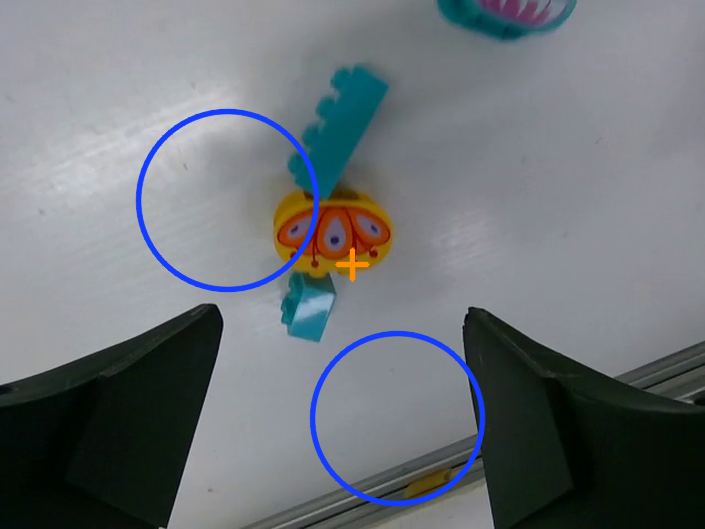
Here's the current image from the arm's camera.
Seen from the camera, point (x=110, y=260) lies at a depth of 0.239 metres.
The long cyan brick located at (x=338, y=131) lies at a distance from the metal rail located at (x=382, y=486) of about 0.268 metres.
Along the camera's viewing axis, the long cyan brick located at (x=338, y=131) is 0.207 metres out.
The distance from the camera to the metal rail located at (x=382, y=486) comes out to 0.333 metres.
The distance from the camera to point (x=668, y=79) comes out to 0.259 metres.
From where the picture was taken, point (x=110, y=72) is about 0.207 metres away.
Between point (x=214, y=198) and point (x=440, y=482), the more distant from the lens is point (x=440, y=482).
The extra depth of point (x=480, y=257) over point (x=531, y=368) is 0.191 metres.
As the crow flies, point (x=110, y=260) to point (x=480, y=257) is 0.221 metres.
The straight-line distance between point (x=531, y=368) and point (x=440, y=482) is 0.303 metres.
